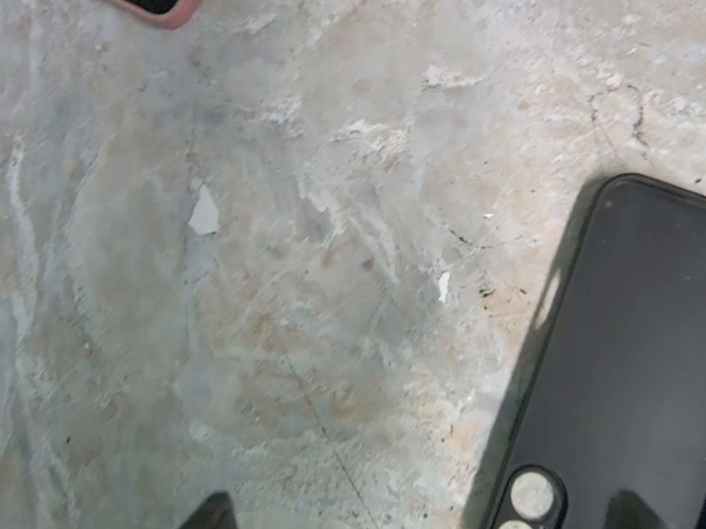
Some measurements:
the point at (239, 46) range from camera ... 24.2 centimeters
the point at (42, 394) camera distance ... 26.8 centimeters
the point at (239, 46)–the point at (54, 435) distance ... 18.6 centimeters
